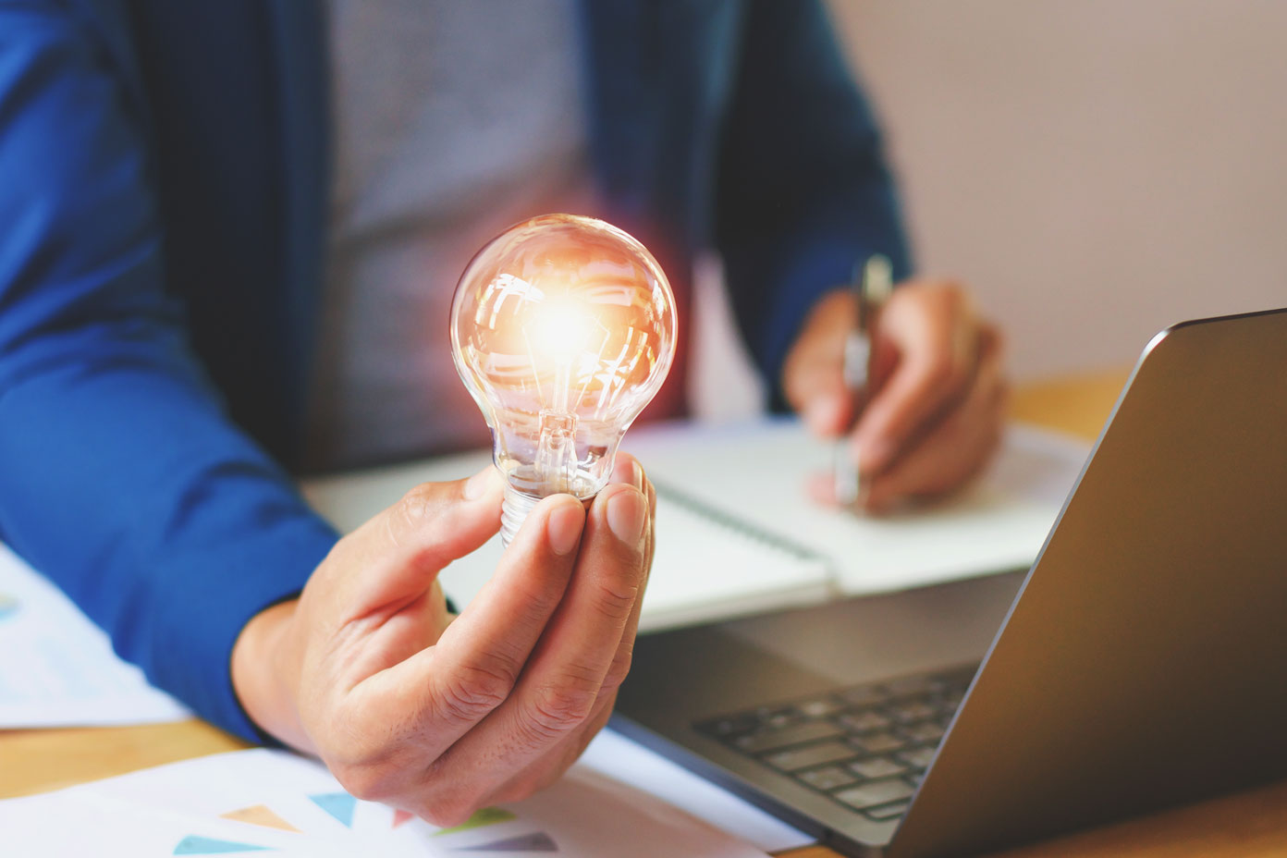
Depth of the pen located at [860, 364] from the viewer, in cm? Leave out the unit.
91.0
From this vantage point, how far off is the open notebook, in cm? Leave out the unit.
84.8
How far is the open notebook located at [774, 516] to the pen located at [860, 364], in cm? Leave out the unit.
10.8
